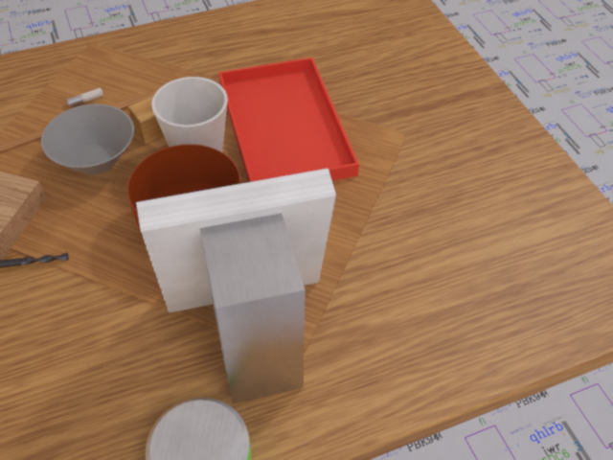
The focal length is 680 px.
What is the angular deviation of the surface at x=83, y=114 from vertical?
33 deg
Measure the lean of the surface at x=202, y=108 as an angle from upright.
9 deg
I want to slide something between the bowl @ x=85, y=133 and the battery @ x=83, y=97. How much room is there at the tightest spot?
6.4 cm
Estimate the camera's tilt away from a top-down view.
38 deg
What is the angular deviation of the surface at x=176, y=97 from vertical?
9 deg
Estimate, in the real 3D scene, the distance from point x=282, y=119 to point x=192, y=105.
11.5 cm
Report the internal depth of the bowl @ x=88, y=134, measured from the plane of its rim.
3.8 cm
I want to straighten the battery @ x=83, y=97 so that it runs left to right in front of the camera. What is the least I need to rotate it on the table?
31 deg
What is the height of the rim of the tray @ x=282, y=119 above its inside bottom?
1.6 cm
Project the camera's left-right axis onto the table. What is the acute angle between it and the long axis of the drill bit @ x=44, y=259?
9 deg
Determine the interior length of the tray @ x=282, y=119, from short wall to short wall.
19.5 cm
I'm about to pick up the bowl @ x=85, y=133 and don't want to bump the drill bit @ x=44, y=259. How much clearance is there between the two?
9.4 cm
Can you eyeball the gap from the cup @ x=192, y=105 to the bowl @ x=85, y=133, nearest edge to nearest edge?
3.1 cm
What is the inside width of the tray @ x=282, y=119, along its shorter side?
11.9 cm
